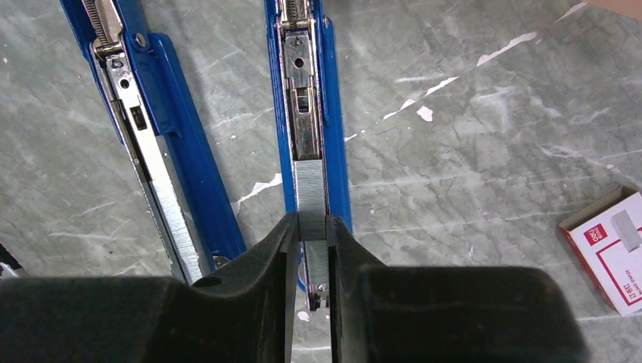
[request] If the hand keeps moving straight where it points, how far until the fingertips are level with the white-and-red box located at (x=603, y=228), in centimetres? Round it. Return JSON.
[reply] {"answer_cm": 1}
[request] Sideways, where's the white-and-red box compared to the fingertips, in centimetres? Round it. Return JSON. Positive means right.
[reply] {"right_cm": 15}
